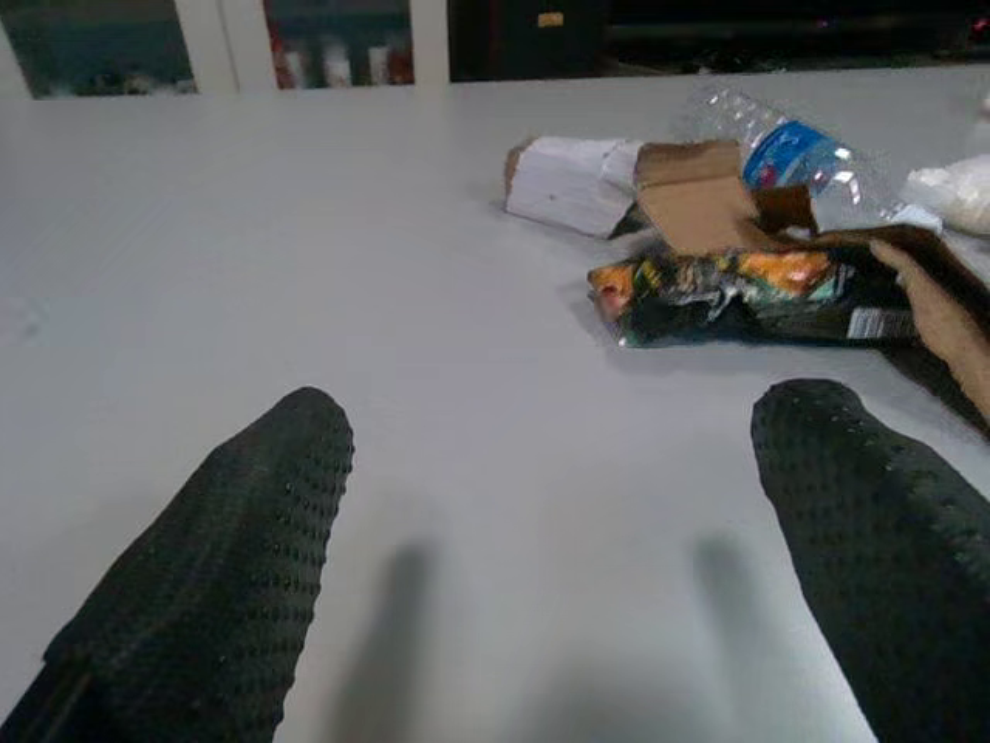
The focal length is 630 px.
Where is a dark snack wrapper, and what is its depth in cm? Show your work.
Pixel: (837, 294)
Endpoints: (593, 298), (905, 296)
Size in pixels = √((905 − 593)² + (298 − 296)²) = 312 px
Physical size ≈ 11.4 cm
Distance = focal length × physical size / size in pixels = 630 × 11.4 / 312 = 23.0 cm
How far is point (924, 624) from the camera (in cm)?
6.3
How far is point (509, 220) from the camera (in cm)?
35.0
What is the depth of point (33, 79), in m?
0.915
